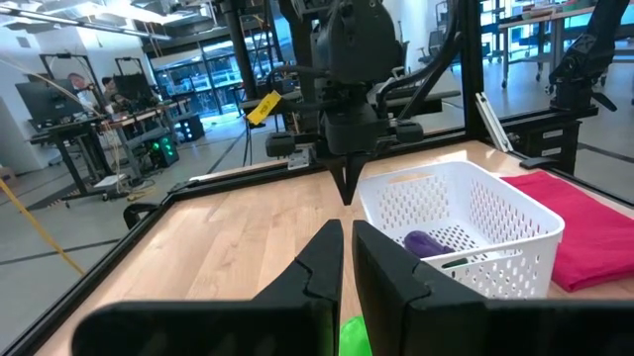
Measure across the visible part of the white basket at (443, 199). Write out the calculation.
True size ≈ 21.0 cm
Opposite edges: (383, 175), (551, 271)
Size in pixels = √((551 − 383)² + (271 − 175)²) = 193 px
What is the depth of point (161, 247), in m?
0.551
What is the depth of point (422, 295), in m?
0.059
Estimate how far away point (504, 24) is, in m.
3.793
